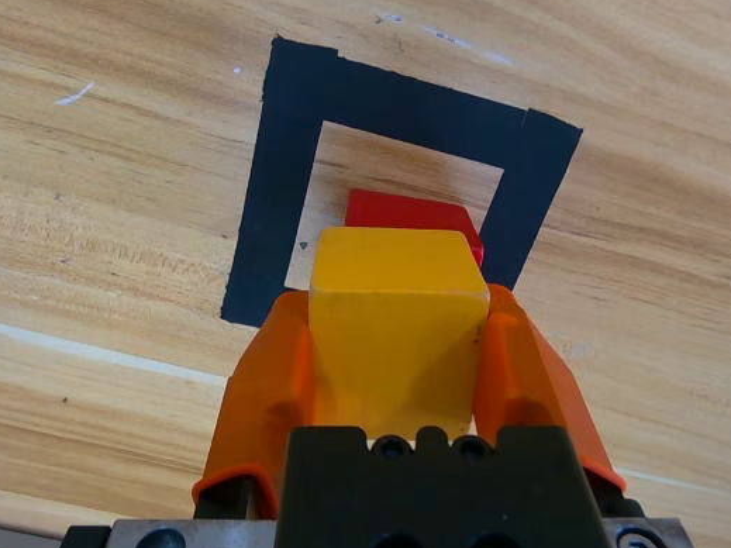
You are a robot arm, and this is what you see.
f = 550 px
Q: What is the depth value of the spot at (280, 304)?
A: 13.4cm.
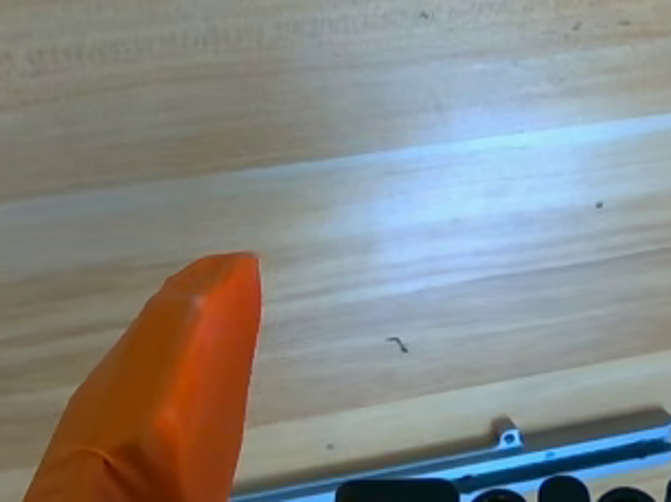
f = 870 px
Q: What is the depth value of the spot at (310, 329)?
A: 31.1cm.
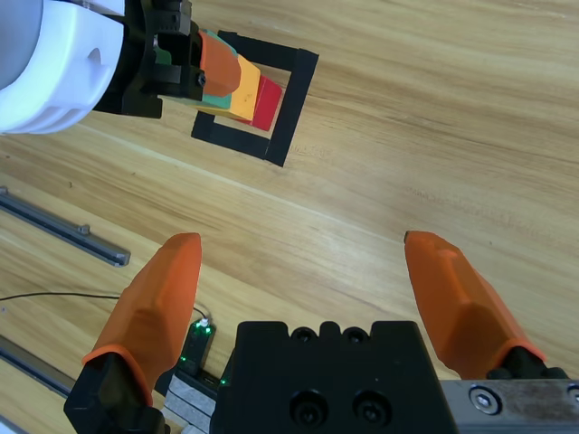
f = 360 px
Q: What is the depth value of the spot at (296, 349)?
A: 7.6cm.
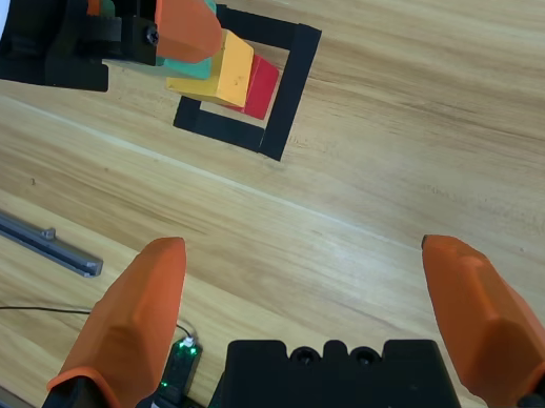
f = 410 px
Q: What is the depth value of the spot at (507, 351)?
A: 9.4cm.
